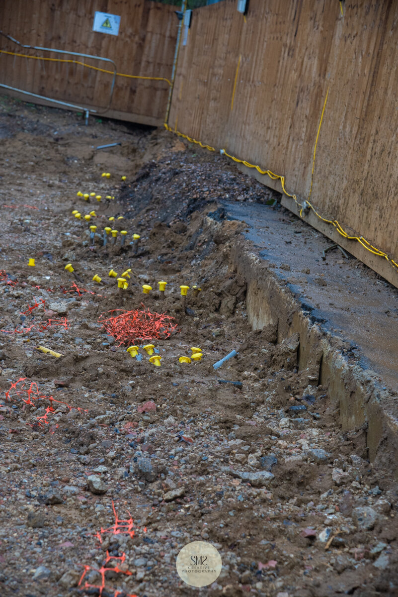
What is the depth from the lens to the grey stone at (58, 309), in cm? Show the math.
Edge pixels: (48, 308), (67, 308)
True span across the line of sight ≈ 17.2 cm
Span in the image = 67 - 48 = 19 px
Focal length ≈ 510 px
Depth = focal length × true span / span in the image = 510 × 17.2 / 19 = 461.7 cm
